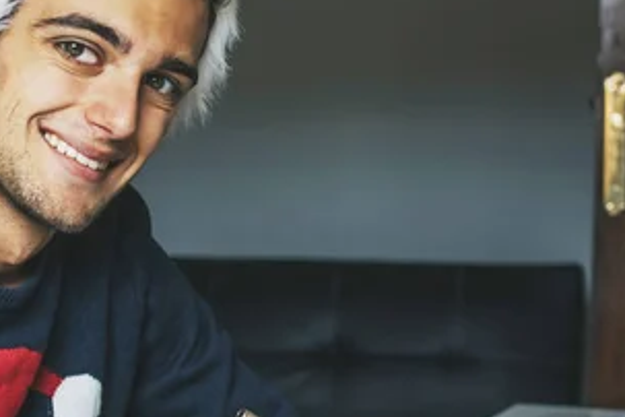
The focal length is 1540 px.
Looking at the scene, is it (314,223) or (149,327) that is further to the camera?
(314,223)

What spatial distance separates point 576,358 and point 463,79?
90 cm

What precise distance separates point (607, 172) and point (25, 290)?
1722 millimetres

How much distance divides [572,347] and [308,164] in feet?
3.38

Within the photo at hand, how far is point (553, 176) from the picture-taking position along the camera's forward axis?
417 cm

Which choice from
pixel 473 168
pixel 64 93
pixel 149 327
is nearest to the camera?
pixel 64 93

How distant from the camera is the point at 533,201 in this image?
4.19 m

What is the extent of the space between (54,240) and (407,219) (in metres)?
2.92

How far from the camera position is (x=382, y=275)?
3.92 m

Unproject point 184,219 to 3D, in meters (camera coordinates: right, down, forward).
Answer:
(-0.38, 0.03, 4.53)

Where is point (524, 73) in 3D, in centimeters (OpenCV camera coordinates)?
(57, -36, 419)

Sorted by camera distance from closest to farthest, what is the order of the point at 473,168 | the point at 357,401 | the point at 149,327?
1. the point at 149,327
2. the point at 357,401
3. the point at 473,168

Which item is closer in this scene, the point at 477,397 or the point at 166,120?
the point at 166,120

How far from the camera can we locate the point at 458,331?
3.81m

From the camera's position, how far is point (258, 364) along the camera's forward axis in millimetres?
3910

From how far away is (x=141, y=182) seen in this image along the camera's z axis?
4.54m

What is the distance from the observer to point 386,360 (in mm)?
3854

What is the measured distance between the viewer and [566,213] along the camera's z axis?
4166mm

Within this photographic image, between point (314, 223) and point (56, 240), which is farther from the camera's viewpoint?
point (314, 223)

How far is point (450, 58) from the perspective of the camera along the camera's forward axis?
4250mm

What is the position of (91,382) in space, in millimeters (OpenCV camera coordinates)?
(-208, 164, 1446)

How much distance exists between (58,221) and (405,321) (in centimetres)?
261

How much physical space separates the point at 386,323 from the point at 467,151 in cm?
62
